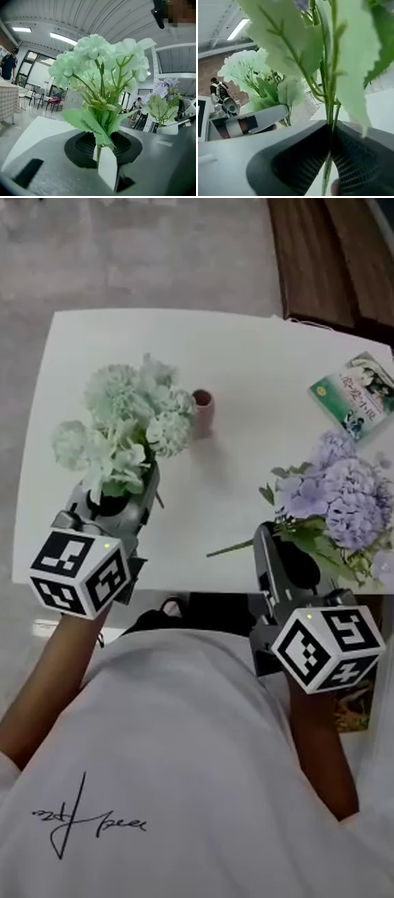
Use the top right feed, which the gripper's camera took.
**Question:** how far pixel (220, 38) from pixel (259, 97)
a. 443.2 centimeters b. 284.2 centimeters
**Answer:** a.

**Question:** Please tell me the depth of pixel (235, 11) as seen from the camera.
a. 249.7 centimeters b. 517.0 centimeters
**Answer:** a.

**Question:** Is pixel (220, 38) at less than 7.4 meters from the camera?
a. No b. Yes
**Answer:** b.

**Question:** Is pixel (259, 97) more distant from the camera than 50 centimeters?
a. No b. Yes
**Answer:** a.

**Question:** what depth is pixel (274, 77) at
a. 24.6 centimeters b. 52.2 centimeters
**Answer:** a.

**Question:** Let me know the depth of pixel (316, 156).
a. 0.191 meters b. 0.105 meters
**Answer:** b.

